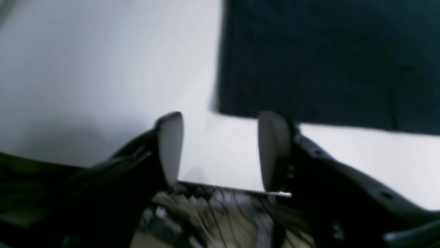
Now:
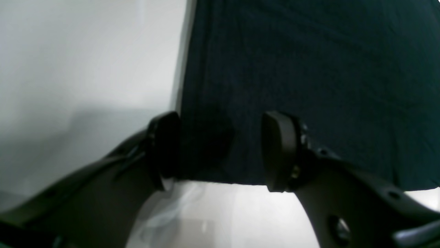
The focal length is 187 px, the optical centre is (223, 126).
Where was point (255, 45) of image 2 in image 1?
[262, 41]
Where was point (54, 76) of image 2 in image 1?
[161, 67]
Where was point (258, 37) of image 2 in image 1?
[263, 35]
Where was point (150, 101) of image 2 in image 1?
[205, 75]
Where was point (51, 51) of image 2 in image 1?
[159, 56]
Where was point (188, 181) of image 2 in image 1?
[228, 118]
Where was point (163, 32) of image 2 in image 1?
[208, 41]
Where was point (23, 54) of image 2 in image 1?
[148, 59]
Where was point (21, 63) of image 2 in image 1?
[147, 63]
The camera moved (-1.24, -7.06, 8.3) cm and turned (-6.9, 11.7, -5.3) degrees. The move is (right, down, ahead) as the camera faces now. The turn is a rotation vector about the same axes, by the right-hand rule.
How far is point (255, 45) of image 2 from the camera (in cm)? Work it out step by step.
Match in image 1: (262, 41)
Lens distortion: small
With the camera's turn undone = (262, 41) rotated by (6.9, -11.7, 5.3) degrees = (233, 17)
Shift in y = 17 − 45 = -28 px
Pixels from centre = 17 − 126 = -109 px
Depth = (focal length × move down − pixels from centre × move ahead) ÷ shift = (187 × (-7.06) − (-109) × 8.3) ÷ (-28) = (-1320.22 − (-904.7)) ÷ (-28) = -415.52 ÷ (-28) = 14.8 cm
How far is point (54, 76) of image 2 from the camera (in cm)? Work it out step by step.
Match in image 1: (161, 67)
Lens distortion: small
With the camera's turn undone = (161, 67) rotated by (6.9, -11.7, 5.3) degrees = (118, 26)
Shift in x = 118 − 54 = 64 px
Pixels from centre = 118 − 223 = -105 px
Depth = (focal length × move right − pixels from centre × move ahead) ÷ shift = (187 × (-1.24) − (-105) × 8.3) ÷ 64 = (-231.88 − (-871.5)) ÷ 64 = 639.62 ÷ 64 = 10.0 cm
